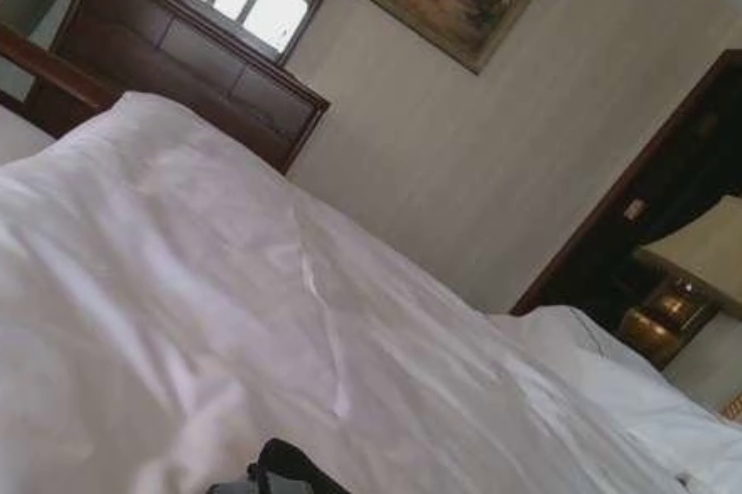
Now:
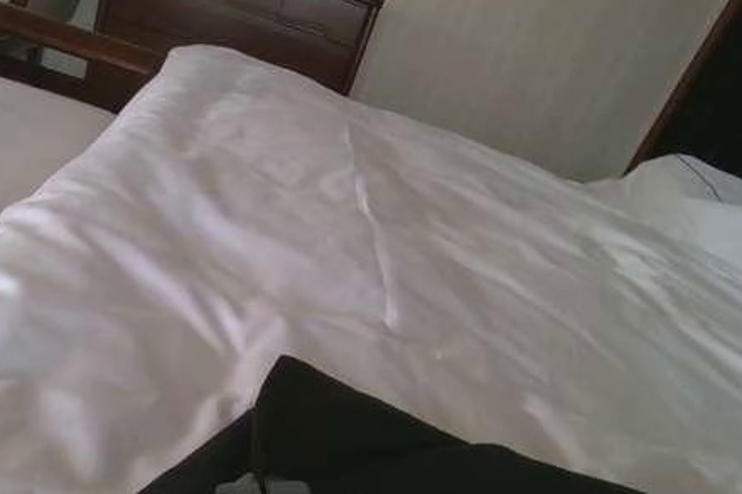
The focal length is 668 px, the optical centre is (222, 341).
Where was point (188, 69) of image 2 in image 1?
[143, 112]
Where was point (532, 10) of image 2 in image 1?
[453, 151]
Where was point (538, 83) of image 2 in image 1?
[448, 216]
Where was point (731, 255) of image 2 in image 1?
[610, 408]
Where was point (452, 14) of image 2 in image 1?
[385, 135]
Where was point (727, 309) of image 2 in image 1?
[619, 459]
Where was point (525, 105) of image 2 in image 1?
[433, 232]
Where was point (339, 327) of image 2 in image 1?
[296, 407]
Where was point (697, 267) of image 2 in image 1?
[591, 413]
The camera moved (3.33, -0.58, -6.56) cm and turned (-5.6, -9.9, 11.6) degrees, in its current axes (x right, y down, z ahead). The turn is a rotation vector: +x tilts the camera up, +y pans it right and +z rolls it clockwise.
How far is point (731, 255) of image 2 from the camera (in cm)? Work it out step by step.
Match in image 1: (610, 408)
Lens distortion: small
Without the rotation = (610, 408) rotated by (5.6, 9.9, -11.6) degrees = (783, 245)
Shift in x = 783 - 731 = 52 px
Pixels from centre = 783 - 222 = 561 px
Depth = (focal length * move right - pixels from centre * move ahead) / shift = (668 * 3.33 - 561 * (-6.56)) / 52 = (2224.44 - (-3680.16)) / 52 = 5904.6 / 52 = 113.6 cm
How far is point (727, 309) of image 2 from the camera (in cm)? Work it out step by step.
Match in image 1: (619, 459)
Lens distortion: small
Without the rotation = (619, 459) rotated by (5.6, 9.9, -11.6) degrees = (802, 299)
Shift in x = 802 - 727 = 75 px
Pixels from centre = 802 - 222 = 580 px
Depth = (focal length * move right - pixels from centre * move ahead) / shift = (668 * 3.33 - 580 * (-6.56)) / 75 = (2224.44 - (-3804.8)) / 75 = 6029.24 / 75 = 80.4 cm
